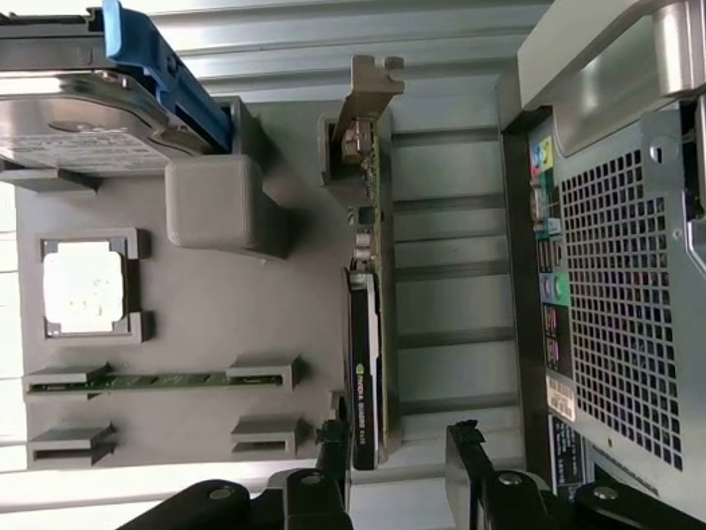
farther one between the spot at pixel (164, 144) and the processor chip @ (84, 285):
The processor chip @ (84, 285)
farther one between the propped hard drive @ (50, 112) and the memory stick @ (158, 381):
The memory stick
farther one between the computer case @ (627, 315) and the spot at pixel (234, 102):
The spot at pixel (234, 102)
farther one between the spot at pixel (531, 468) and the gpu @ (367, 355):
The spot at pixel (531, 468)
farther one between the spot at pixel (38, 18) and the grey tray @ (198, 315):
The grey tray @ (198, 315)
farther one between the spot at pixel (397, 129) and the spot at pixel (62, 128):
The spot at pixel (397, 129)
estimated depth of the spot at pixel (628, 269):
195 mm
point-to-point distance the gpu @ (367, 355)–the propped hard drive @ (50, 112):
152 mm
